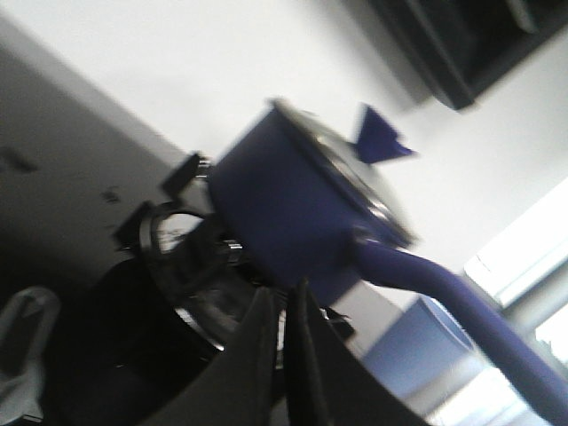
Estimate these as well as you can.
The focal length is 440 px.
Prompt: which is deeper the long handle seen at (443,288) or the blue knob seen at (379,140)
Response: The blue knob

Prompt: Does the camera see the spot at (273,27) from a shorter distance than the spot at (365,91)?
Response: Yep

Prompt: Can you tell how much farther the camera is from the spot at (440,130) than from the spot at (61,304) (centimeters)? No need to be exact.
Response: ~47 cm

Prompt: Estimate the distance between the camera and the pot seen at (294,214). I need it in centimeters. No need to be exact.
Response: ~29 cm

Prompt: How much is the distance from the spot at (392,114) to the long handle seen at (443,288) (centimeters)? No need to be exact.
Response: ~48 cm

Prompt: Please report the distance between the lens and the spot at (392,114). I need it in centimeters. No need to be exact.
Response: ~68 cm

